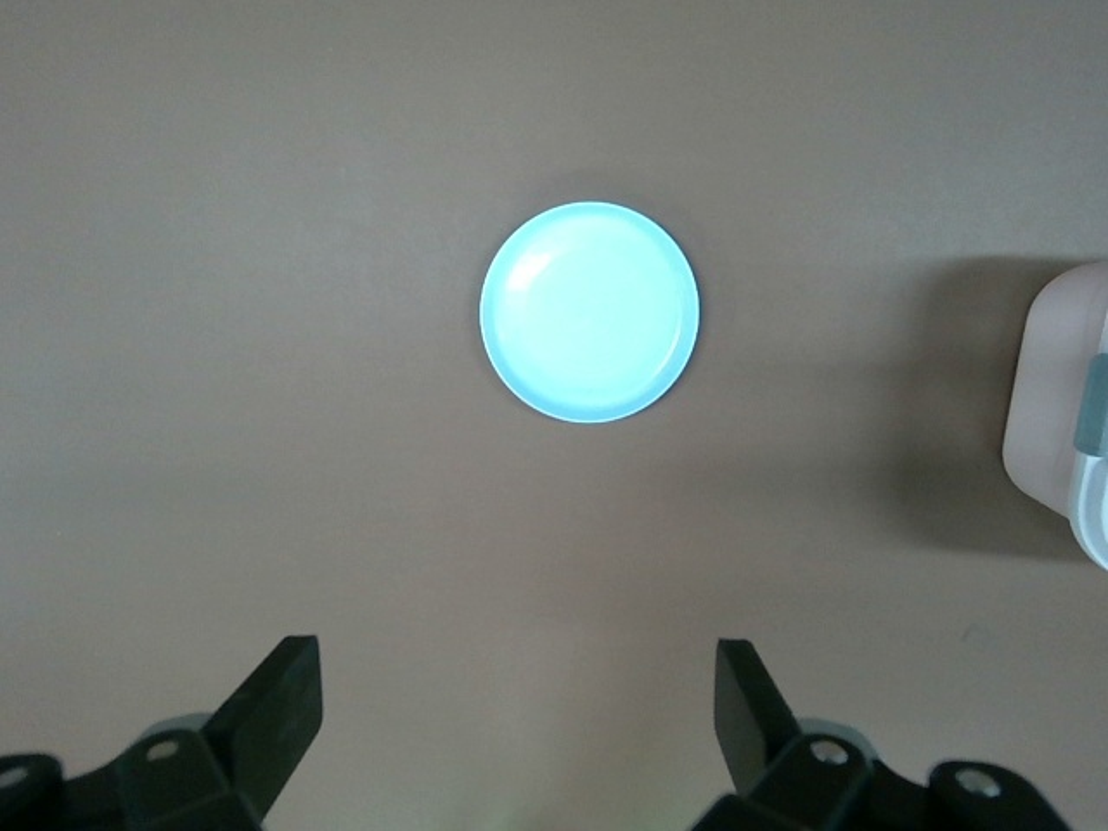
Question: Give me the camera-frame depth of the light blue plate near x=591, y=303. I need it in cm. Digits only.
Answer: 57.2

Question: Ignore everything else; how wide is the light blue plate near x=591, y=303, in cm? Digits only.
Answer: 18.5

